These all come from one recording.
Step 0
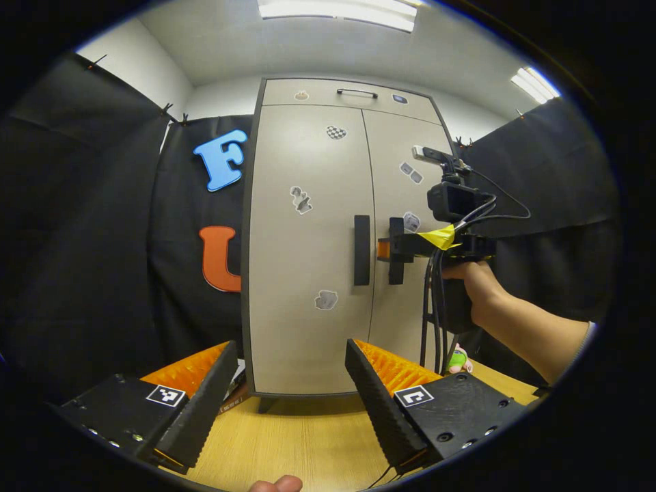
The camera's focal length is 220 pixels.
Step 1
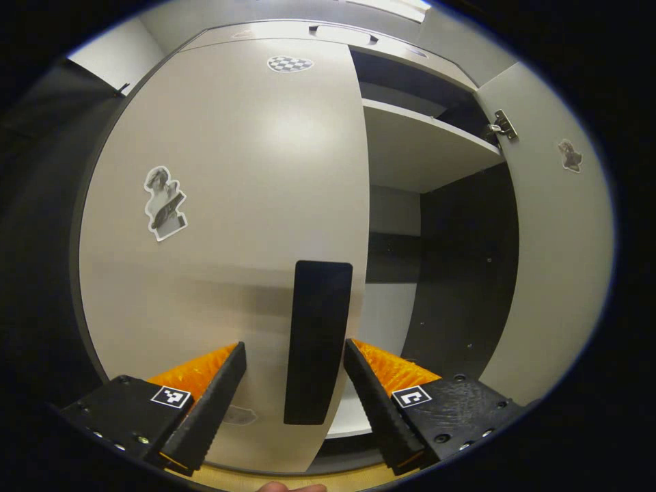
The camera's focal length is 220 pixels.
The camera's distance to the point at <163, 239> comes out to 4.6 inches.
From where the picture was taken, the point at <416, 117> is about 7.4 inches away.
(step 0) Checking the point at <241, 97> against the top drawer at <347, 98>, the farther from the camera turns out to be the point at <241, 97>.
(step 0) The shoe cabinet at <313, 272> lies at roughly 16.1 inches from the camera.
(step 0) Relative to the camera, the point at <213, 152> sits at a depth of 31.7 inches.
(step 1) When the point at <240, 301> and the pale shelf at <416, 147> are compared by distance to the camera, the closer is the point at <240, 301>.
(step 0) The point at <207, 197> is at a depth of 31.4 inches.
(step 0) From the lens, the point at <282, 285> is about 15.8 inches away.
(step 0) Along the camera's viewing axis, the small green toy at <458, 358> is 21.3 inches out.
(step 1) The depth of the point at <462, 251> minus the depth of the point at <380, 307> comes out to -5.6 inches.
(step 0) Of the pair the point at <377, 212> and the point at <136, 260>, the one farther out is the point at <136, 260>.
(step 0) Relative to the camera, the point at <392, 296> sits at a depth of 16.8 inches.
